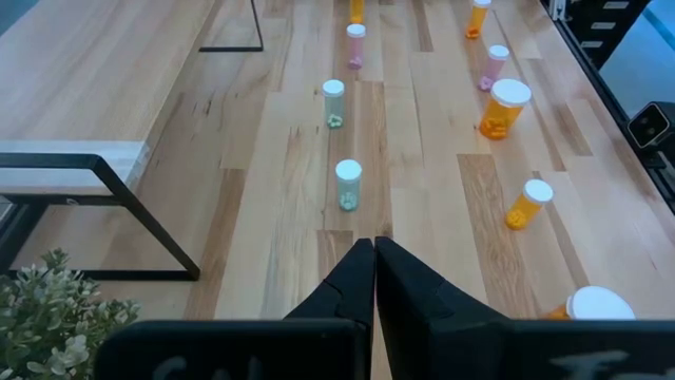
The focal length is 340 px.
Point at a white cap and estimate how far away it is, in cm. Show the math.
Position in the image: (594, 304)
Edges: (567, 302), (625, 302)
Apparent size = 625 - 567 = 58 px
Actual size: about 4.4 cm
Depth = focal length * actual size / apparent size = 340 * 4.4 / 58 = 25.8 cm
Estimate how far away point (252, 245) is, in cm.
36.8
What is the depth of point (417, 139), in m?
0.456
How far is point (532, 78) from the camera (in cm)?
53.1
